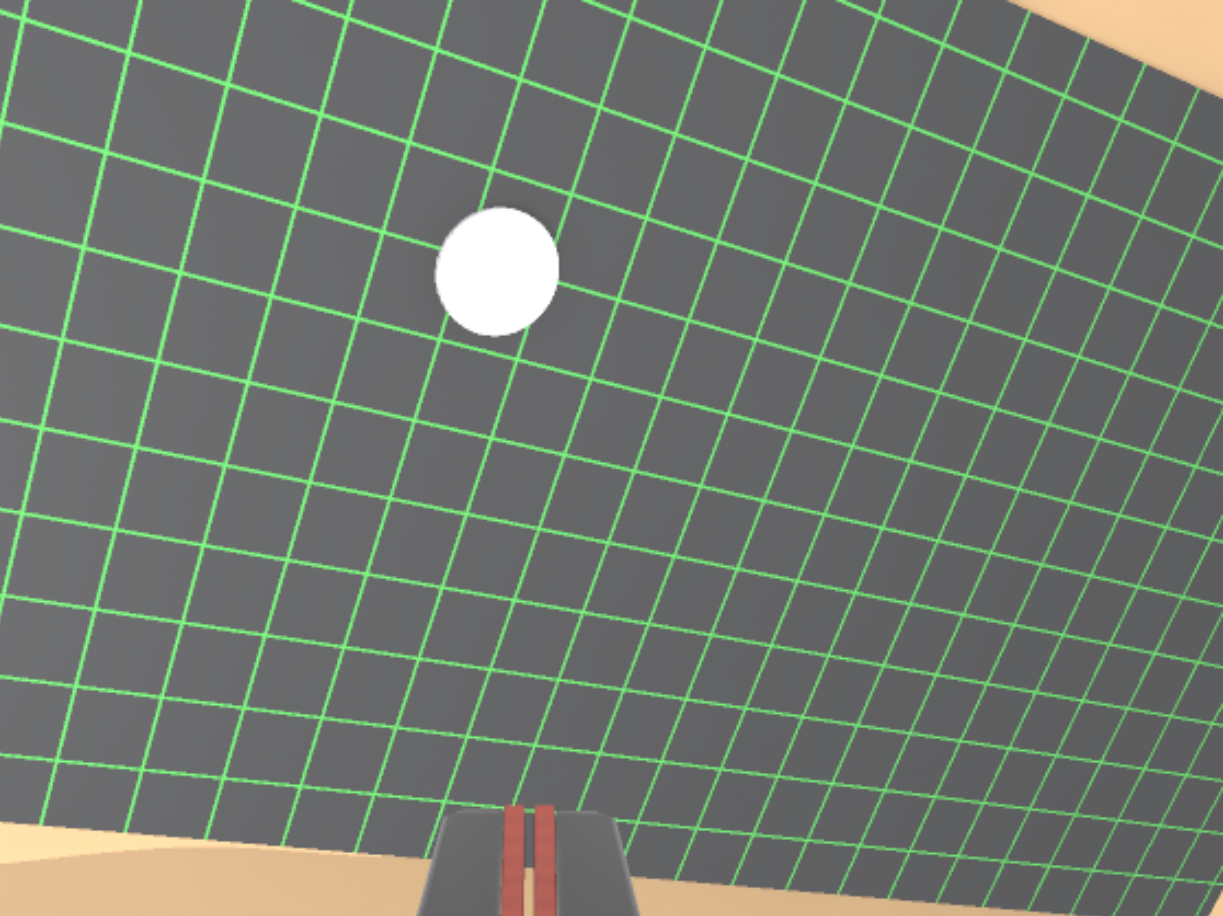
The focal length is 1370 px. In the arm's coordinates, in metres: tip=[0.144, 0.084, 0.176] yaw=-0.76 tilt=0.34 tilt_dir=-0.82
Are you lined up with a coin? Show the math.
Coin: pixel (496, 270)
Spot straight below the gripper: (236, 334)
Gap right in the image: about 0.050 m
Gap up in the image: about 0.009 m
Image right, in the arm's axes = (cos(yaw), sin(yaw)) = (cos(-0.76), sin(-0.76)) = (0.725, -0.689)
Image up, in the arm's axes = (-sin(yaw), cos(yaw)) = (0.689, 0.725)
Move = gap right * image right + gap up * image up = 0.050 * (0.725, -0.689) + 0.009 * (0.689, 0.725) = (0.042, -0.028) m
Target = tip + move = (0.144, 0.084) + (0.042, -0.028) = (0.186, 0.056) m
Distance to move = sqrt(0.042^2 + (-0.028)^2) = 0.050 m
Lined up (within 0.02 m)? 0.050 >= 0.02, so no
